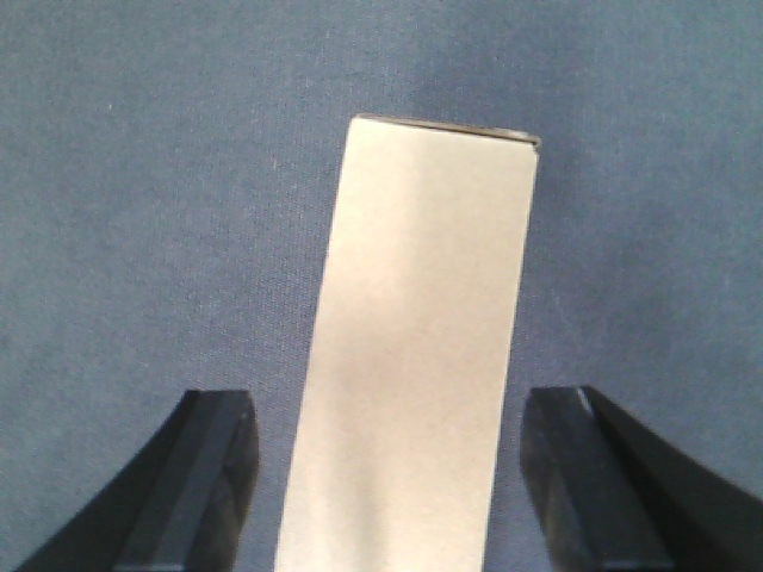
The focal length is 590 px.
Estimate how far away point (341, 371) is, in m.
0.16
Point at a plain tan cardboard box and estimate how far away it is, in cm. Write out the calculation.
Location: (390, 479)
Edge pixels: (312, 340), (506, 366)
Size in the image = √((506 - 312)² + (366 - 340)²) = 196 px
Real size ≈ 5.4 cm
Distance from the camera = focal length × real size / size in the image = 590 × 5.4 / 196 = 16.3 cm
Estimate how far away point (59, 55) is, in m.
0.34
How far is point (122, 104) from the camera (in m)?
0.33
